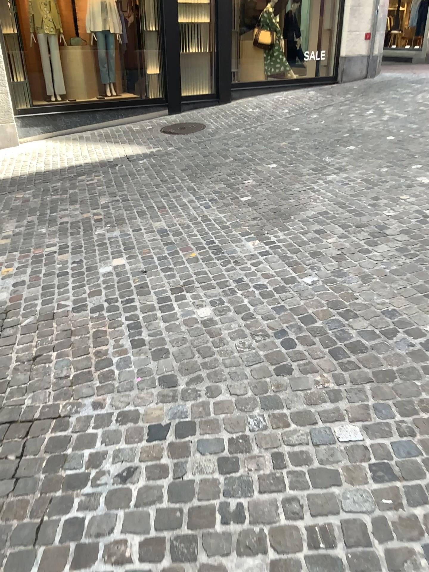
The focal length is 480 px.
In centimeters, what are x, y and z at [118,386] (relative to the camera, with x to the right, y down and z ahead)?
(-46, 51, 228)

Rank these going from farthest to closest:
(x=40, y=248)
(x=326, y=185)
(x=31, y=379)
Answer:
(x=326, y=185), (x=40, y=248), (x=31, y=379)

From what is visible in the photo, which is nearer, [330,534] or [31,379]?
[330,534]

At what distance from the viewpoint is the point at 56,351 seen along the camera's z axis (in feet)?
8.55

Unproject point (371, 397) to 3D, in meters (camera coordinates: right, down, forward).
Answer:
(0.67, 0.50, 2.03)

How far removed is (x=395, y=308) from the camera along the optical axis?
2.61 m

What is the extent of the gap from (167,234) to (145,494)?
8.26 feet

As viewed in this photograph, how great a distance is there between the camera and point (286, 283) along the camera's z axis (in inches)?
118

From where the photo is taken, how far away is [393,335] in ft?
7.87

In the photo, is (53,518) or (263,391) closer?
(53,518)

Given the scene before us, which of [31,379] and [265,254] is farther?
[265,254]

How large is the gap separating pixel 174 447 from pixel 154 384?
0.43 metres

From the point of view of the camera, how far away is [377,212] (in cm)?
385

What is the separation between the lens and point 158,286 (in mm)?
3148

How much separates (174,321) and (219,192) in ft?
7.65

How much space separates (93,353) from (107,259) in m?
1.24

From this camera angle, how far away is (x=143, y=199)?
16.0 ft

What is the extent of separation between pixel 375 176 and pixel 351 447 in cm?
344

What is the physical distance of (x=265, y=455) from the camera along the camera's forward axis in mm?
1807

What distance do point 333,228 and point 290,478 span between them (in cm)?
236

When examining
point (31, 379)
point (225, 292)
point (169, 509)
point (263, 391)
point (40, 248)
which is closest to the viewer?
point (169, 509)

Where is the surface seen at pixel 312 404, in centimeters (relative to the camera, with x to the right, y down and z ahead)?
(42, 53, 203)

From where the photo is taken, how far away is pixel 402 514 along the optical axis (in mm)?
1546
